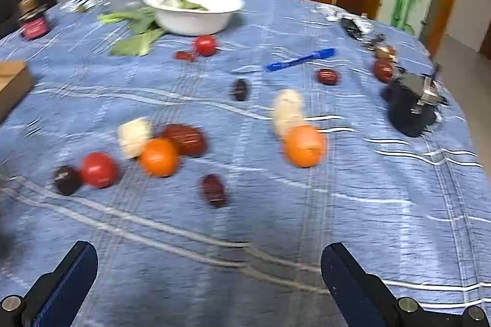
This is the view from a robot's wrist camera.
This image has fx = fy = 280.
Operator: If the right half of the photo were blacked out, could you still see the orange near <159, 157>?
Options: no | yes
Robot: yes
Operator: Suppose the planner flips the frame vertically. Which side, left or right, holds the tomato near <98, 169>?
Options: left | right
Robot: left
